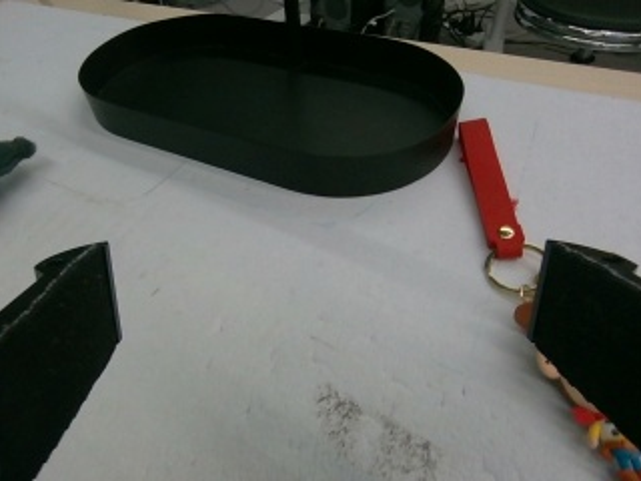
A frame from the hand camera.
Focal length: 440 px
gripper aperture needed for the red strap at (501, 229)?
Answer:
1.7 cm
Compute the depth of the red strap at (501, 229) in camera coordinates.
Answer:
It's about 22.0 cm away.
